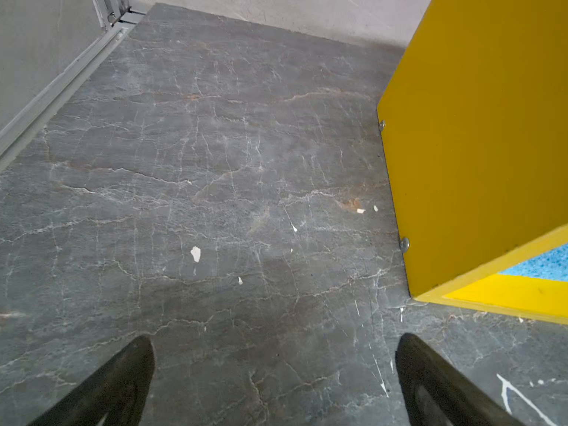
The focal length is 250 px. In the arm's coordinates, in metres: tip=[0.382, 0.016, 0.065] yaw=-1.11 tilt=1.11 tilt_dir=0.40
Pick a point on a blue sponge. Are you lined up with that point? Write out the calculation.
Blue sponge: pixel (564, 263)
Going straight down, the gripper lands at: (263, 372)
Error right in the image ~ 0.195 m
Error up in the image ~ 0.055 m
Image right, in the arm's axes = (cos(yaw), sin(yaw)) = (cos(-1.11), sin(-1.11)) = (0.445, -0.896)
Image up, in the arm's axes = (-sin(yaw), cos(yaw)) = (0.896, 0.445)
Move = error right * image right + error up * image up = 0.195 * (0.445, -0.896) + 0.055 * (0.896, 0.445) = (0.136, -0.150) m
Goal = tip + move = (0.382, 0.016) + (0.136, -0.150) = (0.518, -0.134) m
Length of the move = sqrt(0.136**2 + (-0.150)**2) = 0.202 m
Lined up (within 0.02 m)? 0.202 >= 0.02, so no
